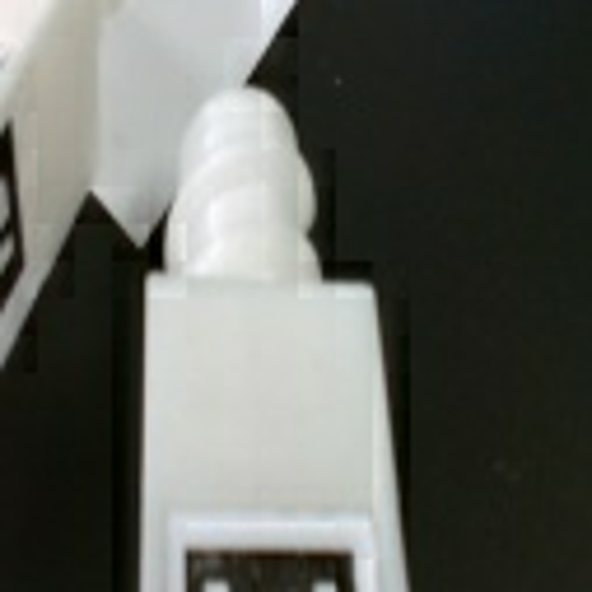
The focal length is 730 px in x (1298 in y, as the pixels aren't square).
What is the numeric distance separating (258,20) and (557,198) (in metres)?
0.065

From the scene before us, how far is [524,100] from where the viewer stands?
166 millimetres

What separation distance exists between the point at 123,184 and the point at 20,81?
3.4cm

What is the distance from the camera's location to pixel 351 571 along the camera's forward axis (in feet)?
0.257

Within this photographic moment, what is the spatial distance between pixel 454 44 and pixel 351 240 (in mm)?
44

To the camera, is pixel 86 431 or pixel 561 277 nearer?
pixel 86 431

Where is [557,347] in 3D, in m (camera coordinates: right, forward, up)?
(0.049, 0.143, -0.005)

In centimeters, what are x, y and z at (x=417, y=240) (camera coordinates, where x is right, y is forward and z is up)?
(2.3, 14.6, 0.6)

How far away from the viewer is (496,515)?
0.418ft

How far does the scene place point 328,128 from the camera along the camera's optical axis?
15.1 cm

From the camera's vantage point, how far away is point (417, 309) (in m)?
0.139

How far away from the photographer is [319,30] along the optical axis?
0.160 meters

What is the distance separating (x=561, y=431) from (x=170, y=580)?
0.086m

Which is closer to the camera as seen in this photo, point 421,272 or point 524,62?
point 421,272

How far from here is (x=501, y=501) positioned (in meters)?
0.129

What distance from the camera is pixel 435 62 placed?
16.4 centimetres
